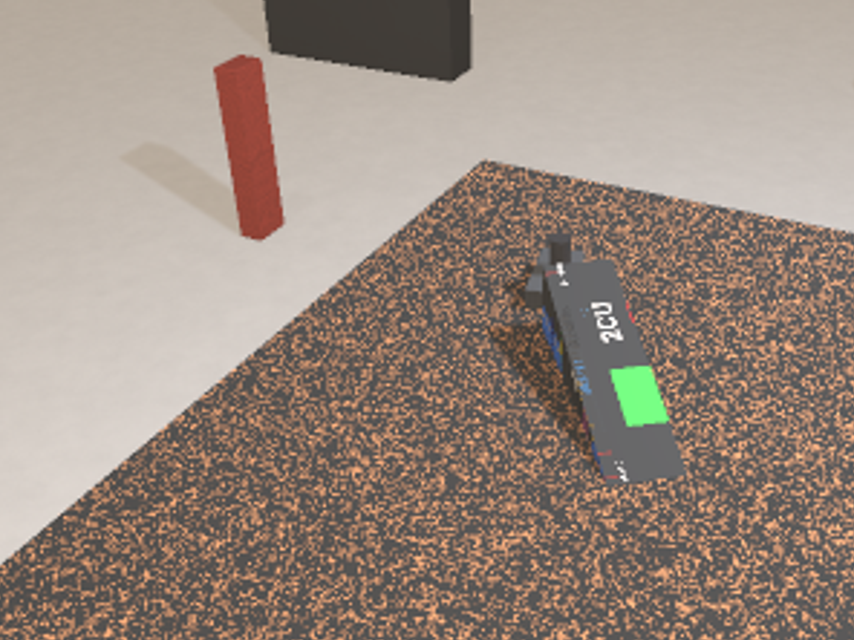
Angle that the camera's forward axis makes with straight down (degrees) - 57 deg
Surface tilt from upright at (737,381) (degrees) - 90 deg
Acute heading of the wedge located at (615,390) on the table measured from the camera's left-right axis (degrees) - 83 deg
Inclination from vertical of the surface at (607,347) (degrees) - 74 deg
